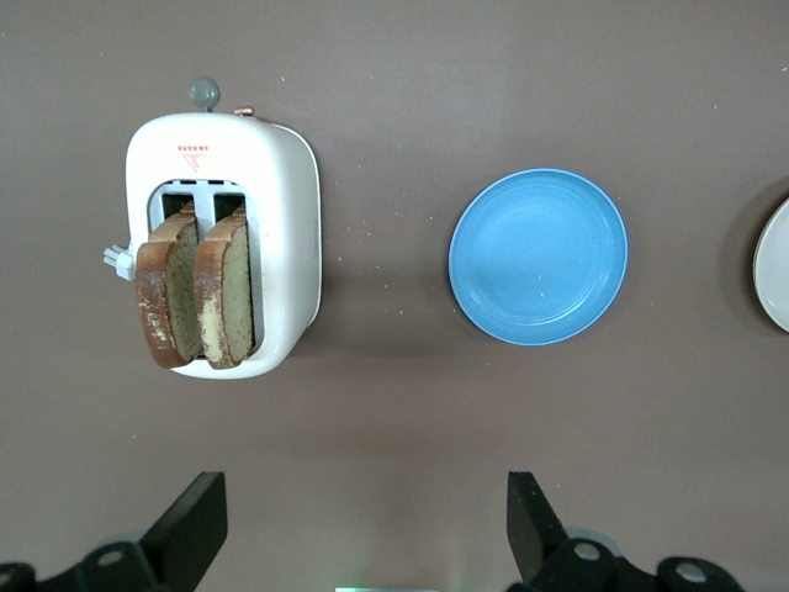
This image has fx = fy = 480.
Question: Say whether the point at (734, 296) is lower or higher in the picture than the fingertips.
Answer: In the picture, the point at (734, 296) appears higher than the fingertips.

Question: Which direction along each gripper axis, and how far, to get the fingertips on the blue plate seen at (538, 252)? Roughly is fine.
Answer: It's 17 cm right, 8 cm up and 39 cm forward.

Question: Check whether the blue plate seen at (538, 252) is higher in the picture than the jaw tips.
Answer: Yes.

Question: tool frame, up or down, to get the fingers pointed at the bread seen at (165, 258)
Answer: In gripper coordinates, the vertical direction toward the bread seen at (165, 258) is up.

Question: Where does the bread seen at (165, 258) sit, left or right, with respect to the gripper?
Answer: Going by the photo, left.

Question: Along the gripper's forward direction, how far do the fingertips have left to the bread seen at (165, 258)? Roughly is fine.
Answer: Approximately 17 cm.

